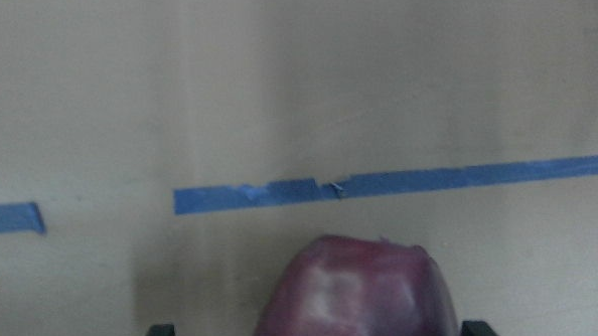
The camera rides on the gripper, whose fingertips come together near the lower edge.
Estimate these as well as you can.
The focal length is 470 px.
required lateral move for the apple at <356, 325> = right
